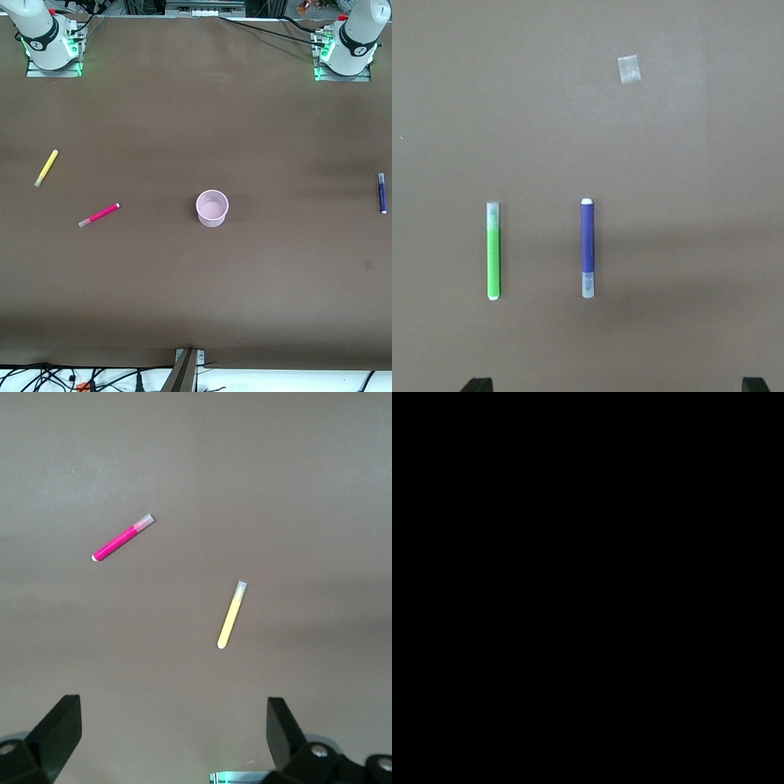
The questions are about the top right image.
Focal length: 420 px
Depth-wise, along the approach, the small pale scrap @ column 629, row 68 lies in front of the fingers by 0.37 meters.
